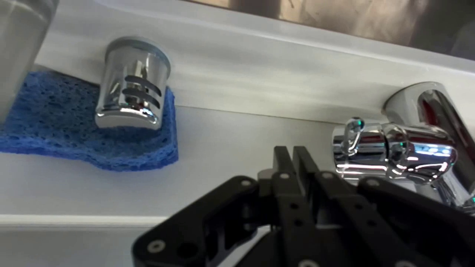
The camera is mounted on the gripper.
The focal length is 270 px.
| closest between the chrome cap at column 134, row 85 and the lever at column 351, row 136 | chrome cap |
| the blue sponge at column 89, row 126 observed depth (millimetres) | 187 |
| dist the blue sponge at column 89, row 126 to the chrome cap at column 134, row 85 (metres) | 0.05 |
